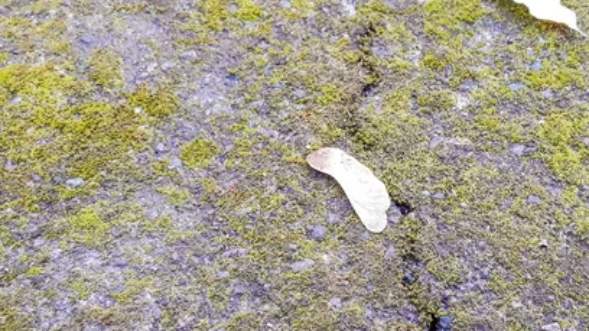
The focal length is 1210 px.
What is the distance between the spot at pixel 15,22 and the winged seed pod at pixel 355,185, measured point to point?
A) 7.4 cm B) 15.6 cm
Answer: B)
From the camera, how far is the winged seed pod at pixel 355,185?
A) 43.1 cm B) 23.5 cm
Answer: A)
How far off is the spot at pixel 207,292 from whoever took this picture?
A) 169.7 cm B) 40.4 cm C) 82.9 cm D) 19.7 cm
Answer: B)
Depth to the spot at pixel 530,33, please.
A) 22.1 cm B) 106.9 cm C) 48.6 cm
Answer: C)
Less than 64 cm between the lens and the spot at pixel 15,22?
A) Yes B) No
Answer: A)
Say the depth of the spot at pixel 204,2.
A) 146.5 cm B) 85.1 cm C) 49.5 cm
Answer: C)
